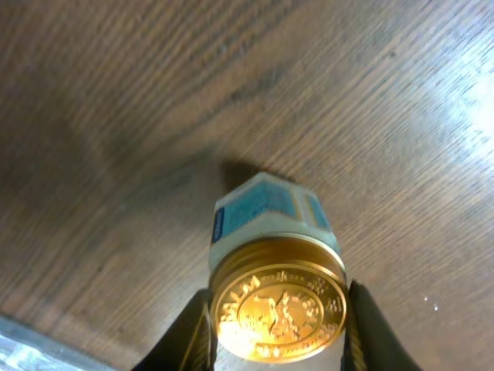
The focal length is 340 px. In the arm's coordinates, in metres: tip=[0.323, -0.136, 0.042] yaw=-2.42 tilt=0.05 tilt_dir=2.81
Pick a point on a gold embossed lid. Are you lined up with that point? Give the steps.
Gold embossed lid: at (277, 281)
Going straight down, the gripper lands at: (258, 307)
Offset right in the image ≈ 0.005 m
Offset up in the image ≈ 0.016 m
Image right, in the arm's axes = (cos(yaw), sin(yaw)) = (cos(-2.42), sin(-2.42)) = (-0.751, -0.661)
Image up, in the arm's axes = (-sin(yaw), cos(yaw)) = (0.661, -0.751)
Move = offset right × image right + offset up × image up = 0.005 × (-0.751, -0.661) + 0.016 × (0.661, -0.751) = (0.007, -0.015) m
New position = tip + move = (0.323, -0.136) + (0.007, -0.015) = (0.330, -0.151) m
Distance to move = √(0.007² + (-0.015)²) = 0.017 m
Lined up (within 0.02 m)? 0.017 < 0.02, so yes
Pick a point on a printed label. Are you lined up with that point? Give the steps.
Printed label: at (268, 197)
Going straight down, the gripper lands at: (258, 307)
Offset right in the image ≈ 0.003 m
Offset up in the image ≈ 0.021 m
Image right, in the arm's axes = (cos(yaw), sin(yaw)) = (cos(-2.42), sin(-2.42)) = (-0.751, -0.661)
Image up, in the arm's axes = (-sin(yaw), cos(yaw)) = (0.661, -0.751)
Move = offset right × image right + offset up × image up = 0.003 × (-0.751, -0.661) + 0.021 × (0.661, -0.751) = (0.012, -0.018) m
New position = tip + move = (0.323, -0.136) + (0.012, -0.018) = (0.335, -0.154) m
Distance to move = √(0.012² + (-0.018)²) = 0.022 m
Lined up (within 0.02 m)? 0.022 ≥ 0.02, so no
